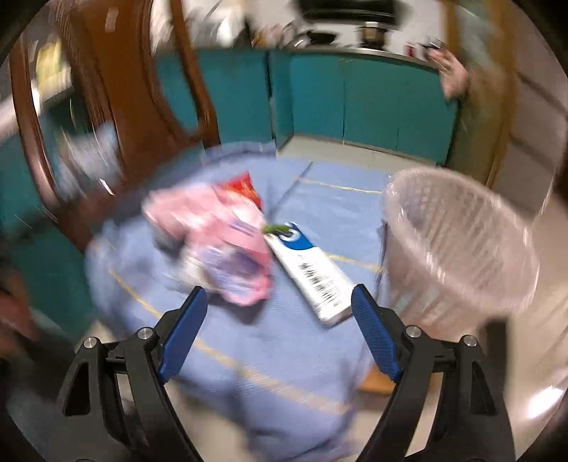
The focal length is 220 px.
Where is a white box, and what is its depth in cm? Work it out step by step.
Location: (312, 274)
Edge pixels: (293, 282), (329, 257)
Size in the image = sqrt((329 - 293)^2 + (282 - 257)^2) = 44 px
True size ≈ 4.4 cm
Distance = focal length * true size / size in the image = 220 * 4.4 / 44 = 22.0 cm
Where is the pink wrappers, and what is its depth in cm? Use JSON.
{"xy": [227, 242], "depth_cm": 19.8}
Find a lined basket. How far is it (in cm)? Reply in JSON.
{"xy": [461, 249], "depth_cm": 32.4}
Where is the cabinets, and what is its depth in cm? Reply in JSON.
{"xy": [319, 96], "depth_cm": 139.5}
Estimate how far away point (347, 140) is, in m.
1.546
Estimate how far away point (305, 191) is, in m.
0.362
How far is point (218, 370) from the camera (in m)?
0.160
